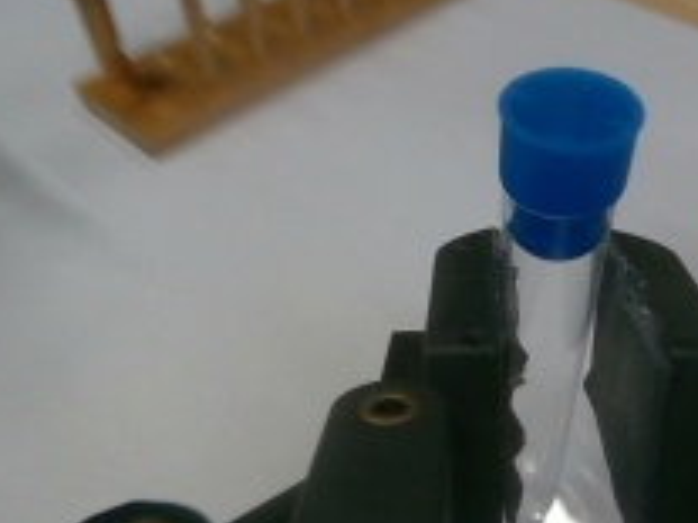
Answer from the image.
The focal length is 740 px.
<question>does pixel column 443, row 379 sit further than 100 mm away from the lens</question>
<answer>No</answer>
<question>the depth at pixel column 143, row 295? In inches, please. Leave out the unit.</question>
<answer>12.4</answer>
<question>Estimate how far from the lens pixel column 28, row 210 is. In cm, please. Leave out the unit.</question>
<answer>35.9</answer>
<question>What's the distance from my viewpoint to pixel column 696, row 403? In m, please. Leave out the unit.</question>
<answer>0.070</answer>
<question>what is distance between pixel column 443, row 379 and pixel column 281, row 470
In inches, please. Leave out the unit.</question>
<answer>7.5</answer>
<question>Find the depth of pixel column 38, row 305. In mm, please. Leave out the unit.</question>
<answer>318</answer>
